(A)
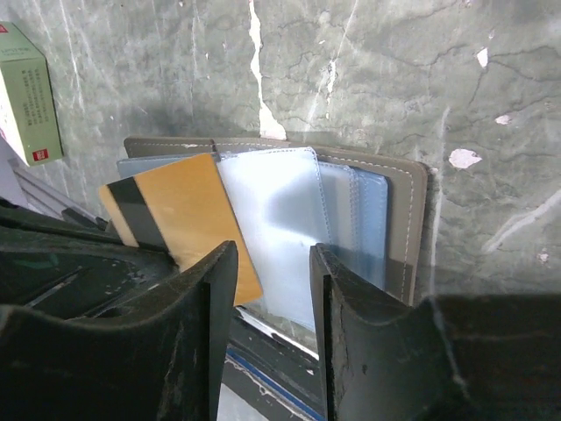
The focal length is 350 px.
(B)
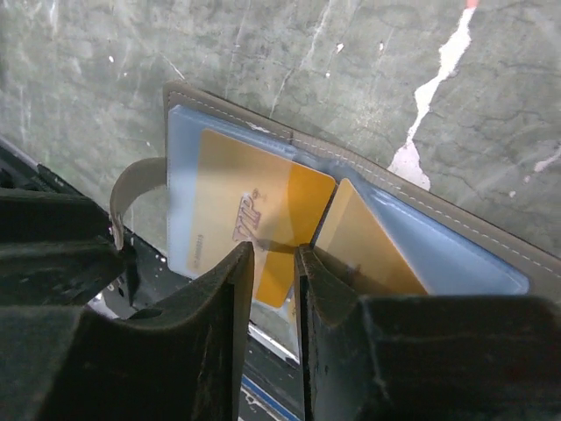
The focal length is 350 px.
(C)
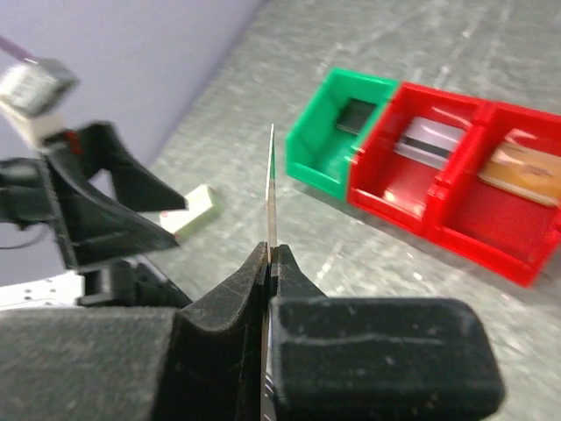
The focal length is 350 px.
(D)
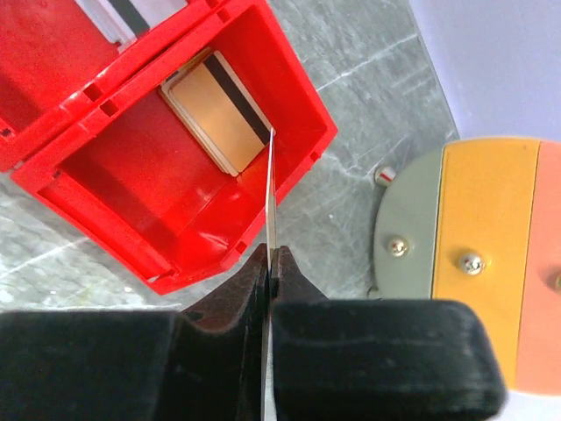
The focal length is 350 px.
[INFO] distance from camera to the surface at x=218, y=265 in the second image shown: 11.6 cm
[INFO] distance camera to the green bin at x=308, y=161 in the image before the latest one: 58.4 cm
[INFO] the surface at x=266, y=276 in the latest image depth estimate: 10.5 cm
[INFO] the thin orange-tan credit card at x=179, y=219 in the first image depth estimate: 16.5 cm
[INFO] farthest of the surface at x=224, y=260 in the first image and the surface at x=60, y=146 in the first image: The surface at x=60, y=146 in the first image
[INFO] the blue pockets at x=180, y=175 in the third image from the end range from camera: 15.3 cm
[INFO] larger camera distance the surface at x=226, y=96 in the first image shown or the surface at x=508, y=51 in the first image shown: The surface at x=226, y=96 in the first image shown
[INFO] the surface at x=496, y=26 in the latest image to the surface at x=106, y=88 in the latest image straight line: 45.1 cm
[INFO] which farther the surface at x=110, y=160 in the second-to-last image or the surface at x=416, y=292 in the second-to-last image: The surface at x=416, y=292 in the second-to-last image
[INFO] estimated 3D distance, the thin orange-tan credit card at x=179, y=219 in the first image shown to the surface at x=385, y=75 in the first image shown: 11.0 cm
